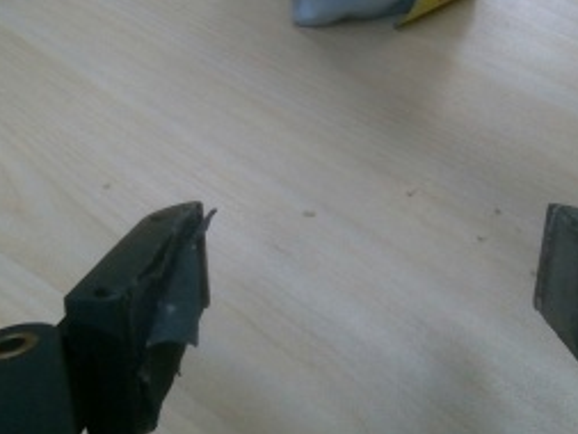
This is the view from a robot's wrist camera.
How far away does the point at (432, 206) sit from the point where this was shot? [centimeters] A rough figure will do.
14 cm.
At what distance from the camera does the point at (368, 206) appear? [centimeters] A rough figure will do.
15 cm.
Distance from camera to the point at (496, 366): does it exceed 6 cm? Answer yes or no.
Yes.
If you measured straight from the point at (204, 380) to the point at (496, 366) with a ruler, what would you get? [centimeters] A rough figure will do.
7 cm.
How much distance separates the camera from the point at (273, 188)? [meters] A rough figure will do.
0.15 m.
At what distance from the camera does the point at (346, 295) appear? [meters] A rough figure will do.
0.13 m.
